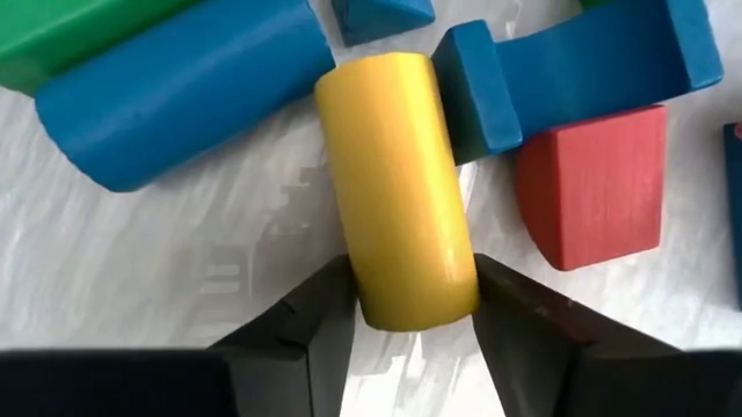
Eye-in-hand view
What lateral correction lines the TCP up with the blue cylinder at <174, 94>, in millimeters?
left by 50mm
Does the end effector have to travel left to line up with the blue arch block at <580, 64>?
no
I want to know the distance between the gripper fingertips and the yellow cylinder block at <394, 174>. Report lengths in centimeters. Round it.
4cm
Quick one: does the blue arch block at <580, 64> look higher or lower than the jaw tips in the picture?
higher
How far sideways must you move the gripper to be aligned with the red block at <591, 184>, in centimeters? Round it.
right by 4cm
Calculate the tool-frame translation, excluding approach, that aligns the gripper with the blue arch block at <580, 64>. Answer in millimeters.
right by 47mm / up by 57mm
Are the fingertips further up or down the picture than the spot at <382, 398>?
up
